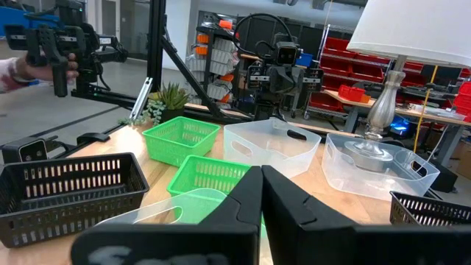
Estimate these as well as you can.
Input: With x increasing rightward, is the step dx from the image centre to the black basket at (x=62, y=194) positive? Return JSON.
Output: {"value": "no"}
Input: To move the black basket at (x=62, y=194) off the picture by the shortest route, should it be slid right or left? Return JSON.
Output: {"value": "left"}
